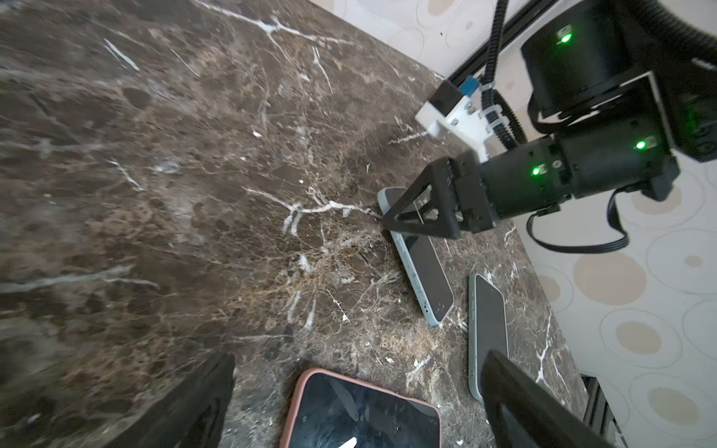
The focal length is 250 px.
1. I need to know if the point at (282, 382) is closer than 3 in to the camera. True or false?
false
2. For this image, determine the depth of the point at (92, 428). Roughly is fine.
5 in
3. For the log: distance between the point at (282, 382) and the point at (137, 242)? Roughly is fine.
5 in
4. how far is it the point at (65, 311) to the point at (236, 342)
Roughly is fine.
3 in
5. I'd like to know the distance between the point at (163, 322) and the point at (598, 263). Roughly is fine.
28 in
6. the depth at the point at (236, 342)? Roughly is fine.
7 in
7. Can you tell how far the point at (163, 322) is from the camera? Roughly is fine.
6 in
